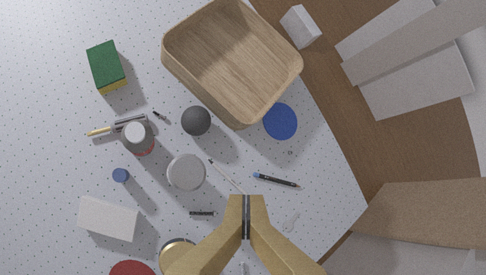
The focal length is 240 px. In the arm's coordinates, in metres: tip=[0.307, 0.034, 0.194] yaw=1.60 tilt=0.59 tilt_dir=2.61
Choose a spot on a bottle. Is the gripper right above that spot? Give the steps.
Bottle: pixel (138, 137)
Going straight down, the gripper lands at: (196, 188)
Gap right in the image ≈ -0.086 m
Gap up in the image ≈ 0.067 m
Image right, in the arm's axes = (cos(yaw), sin(yaw)) = (cos(1.60), sin(1.60)) = (-0.029, 1.000)
Image up, in the arm's axes = (-sin(yaw), cos(yaw)) = (-1.000, -0.029)
Move = gap right × image right + gap up × image up = -0.086 × (-0.029, 1.000) + 0.067 × (-1.000, -0.029) = (-0.065, -0.088) m
Target = tip + move = (0.307, 0.034) + (-0.065, -0.088) = (0.242, -0.054) m
Length of the move = √((-0.065)² + (-0.088)²) = 0.109 m
Lined up (within 0.02 m)? 0.109 ≥ 0.02, so no
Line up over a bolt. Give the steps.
Bolt: pixel (203, 213)
Going straight down, the gripper lands at: (196, 188)
Gap right in the image ≈ 0.030 m
Gap up in the image ≈ -0.052 m
Image right, in the arm's axes = (cos(yaw), sin(yaw)) = (cos(1.60), sin(1.60)) = (-0.029, 1.000)
Image up, in the arm's axes = (-sin(yaw), cos(yaw)) = (-1.000, -0.029)
Move = gap right × image right + gap up × image up = 0.030 × (-0.029, 1.000) + (-0.052) × (-1.000, -0.029) = (0.051, 0.032) m
Target = tip + move = (0.307, 0.034) + (0.051, 0.032) = (0.358, 0.066) m
Length of the move = √(0.051² + 0.032²) = 0.060 m
Lined up already (within 0.02 m)? 0.060 ≥ 0.02, so no
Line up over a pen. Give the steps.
Pen: pixel (228, 177)
Going straight down, the gripper lands at: (196, 188)
Gap right in the image ≈ 0.080 m
Gap up in the image ≈ 0.017 m
Image right, in the arm's axes = (cos(yaw), sin(yaw)) = (cos(1.60), sin(1.60)) = (-0.029, 1.000)
Image up, in the arm's axes = (-sin(yaw), cos(yaw)) = (-1.000, -0.029)
Move = gap right × image right + gap up × image up = 0.080 × (-0.029, 1.000) + 0.017 × (-1.000, -0.029) = (-0.019, 0.080) m
Target = tip + move = (0.307, 0.034) + (-0.019, 0.080) = (0.288, 0.114) m
Length of the move = √((-0.019)² + 0.080²) = 0.082 m
Lined up already (within 0.02 m)? 0.082 ≥ 0.02, so no
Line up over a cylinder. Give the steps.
Cylinder: pixel (120, 175)
Going straight down, the gripper lands at: (196, 188)
Gap right in the image ≈ -0.120 m
Gap up in the image ≈ 0.012 m
Image right, in the arm's axes = (cos(yaw), sin(yaw)) = (cos(1.60), sin(1.60)) = (-0.029, 1.000)
Image up, in the arm's axes = (-sin(yaw), cos(yaw)) = (-1.000, -0.029)
Move = gap right × image right + gap up × image up = -0.120 × (-0.029, 1.000) + 0.012 × (-1.000, -0.029) = (-0.009, -0.120) m
Target = tip + move = (0.307, 0.034) + (-0.009, -0.120) = (0.298, -0.086) m
Length of the move = √((-0.009)² + (-0.120)²) = 0.120 m
Lined up already (within 0.02 m)? 0.120 ≥ 0.02, so no
